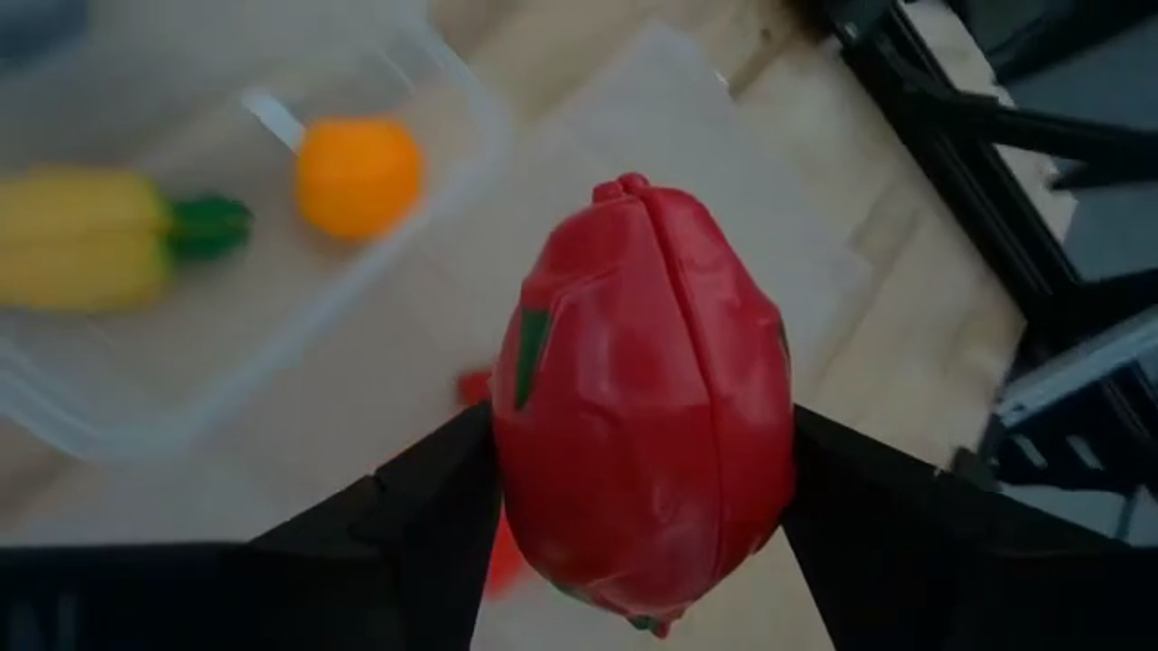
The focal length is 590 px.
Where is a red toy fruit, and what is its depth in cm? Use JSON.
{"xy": [645, 393], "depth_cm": 7.4}
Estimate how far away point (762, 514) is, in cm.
8.2
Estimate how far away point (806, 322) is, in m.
0.402
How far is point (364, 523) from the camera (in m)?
0.062
